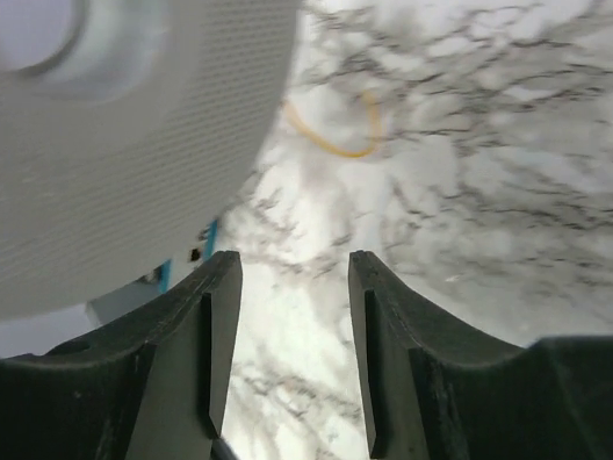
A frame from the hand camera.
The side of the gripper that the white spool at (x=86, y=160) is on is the left.
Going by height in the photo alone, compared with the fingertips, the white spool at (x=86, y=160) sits higher.
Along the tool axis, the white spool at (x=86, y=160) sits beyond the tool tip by 0.02 m.
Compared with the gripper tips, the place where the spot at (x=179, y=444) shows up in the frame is lower.
